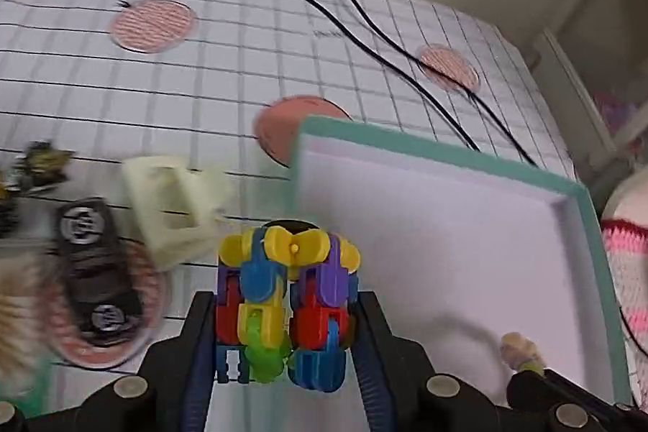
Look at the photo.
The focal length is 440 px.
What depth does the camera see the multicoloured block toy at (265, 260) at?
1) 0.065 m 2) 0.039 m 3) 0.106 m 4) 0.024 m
3)
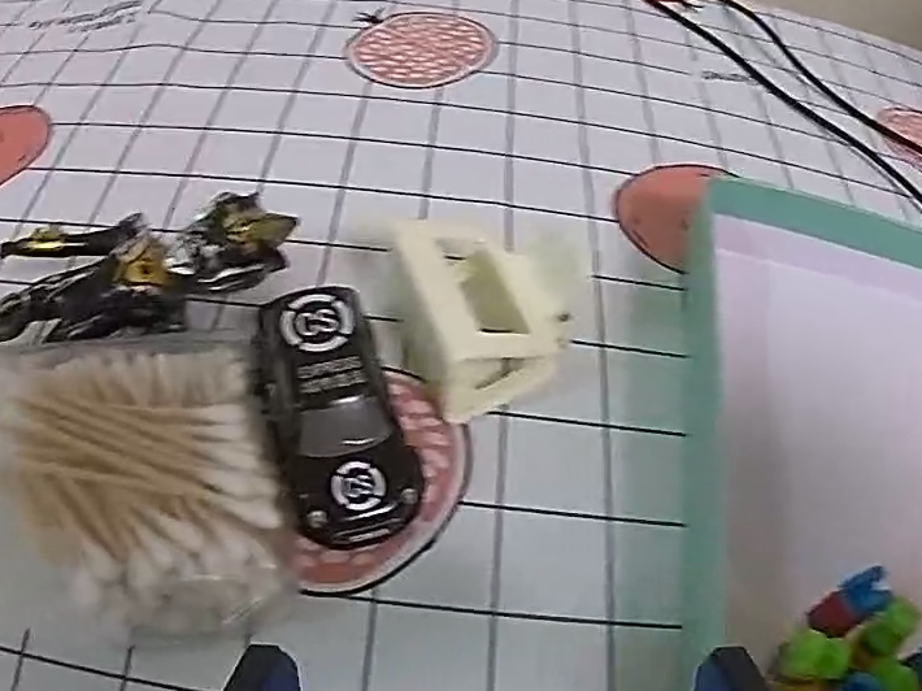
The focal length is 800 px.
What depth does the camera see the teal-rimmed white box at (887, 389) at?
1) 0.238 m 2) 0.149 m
1)
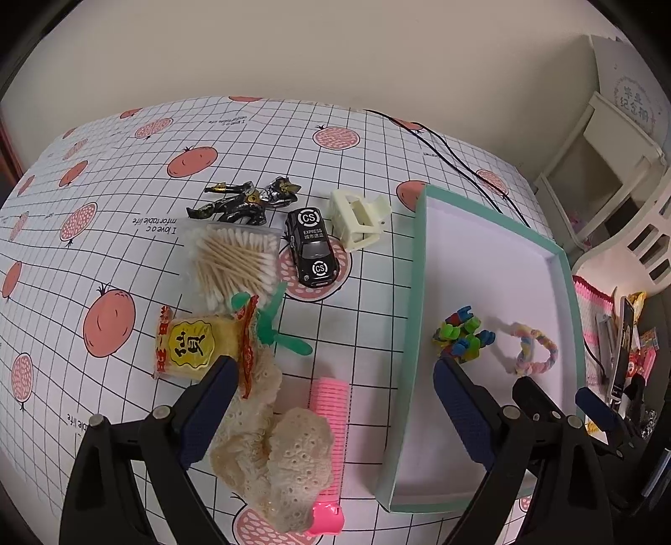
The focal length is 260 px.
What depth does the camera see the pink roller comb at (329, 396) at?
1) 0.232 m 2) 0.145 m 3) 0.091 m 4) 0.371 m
2)
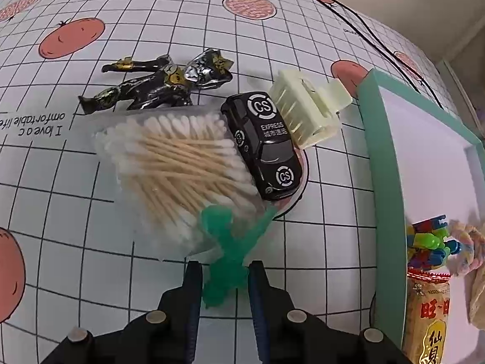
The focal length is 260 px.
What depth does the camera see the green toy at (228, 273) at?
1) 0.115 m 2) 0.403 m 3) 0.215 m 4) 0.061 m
1)
